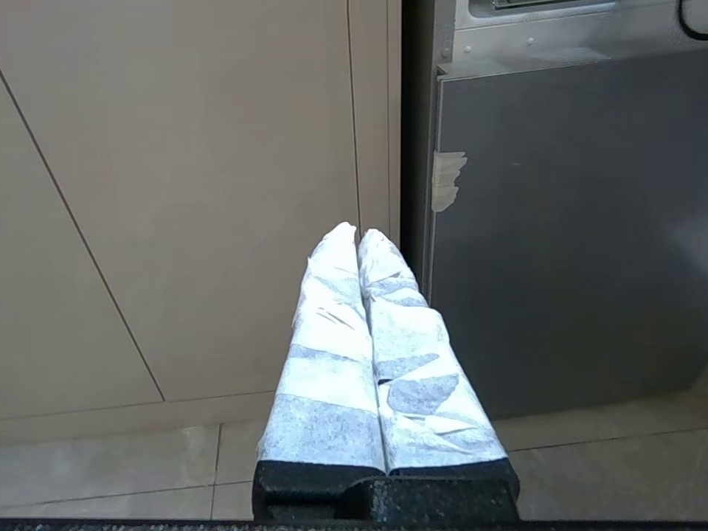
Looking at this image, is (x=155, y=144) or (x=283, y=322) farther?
(x=283, y=322)

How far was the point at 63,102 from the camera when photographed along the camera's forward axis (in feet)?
2.02

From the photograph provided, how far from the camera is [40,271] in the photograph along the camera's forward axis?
0.78 metres

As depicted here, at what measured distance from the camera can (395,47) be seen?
0.64 meters

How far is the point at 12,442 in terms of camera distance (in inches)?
42.18

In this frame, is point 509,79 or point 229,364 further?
point 229,364

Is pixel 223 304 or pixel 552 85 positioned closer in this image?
pixel 552 85

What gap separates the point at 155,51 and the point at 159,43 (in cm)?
1.2

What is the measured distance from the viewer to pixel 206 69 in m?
0.62

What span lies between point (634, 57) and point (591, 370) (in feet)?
2.12

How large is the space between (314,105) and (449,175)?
0.21 m

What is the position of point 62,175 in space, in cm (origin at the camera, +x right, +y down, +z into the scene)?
(-43.0, -13.2, 67.8)

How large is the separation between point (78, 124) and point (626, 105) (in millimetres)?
727

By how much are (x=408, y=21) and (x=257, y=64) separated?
0.699ft

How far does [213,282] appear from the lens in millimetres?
848

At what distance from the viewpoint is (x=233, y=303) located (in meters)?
0.89

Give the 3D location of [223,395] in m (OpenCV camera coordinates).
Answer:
(-0.293, 0.293, 1.056)

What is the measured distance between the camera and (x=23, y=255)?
2.472ft

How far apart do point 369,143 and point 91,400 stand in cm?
82.2

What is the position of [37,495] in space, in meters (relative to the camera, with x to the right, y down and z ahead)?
(-0.698, 0.508, 0.995)

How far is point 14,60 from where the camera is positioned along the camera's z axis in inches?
22.57
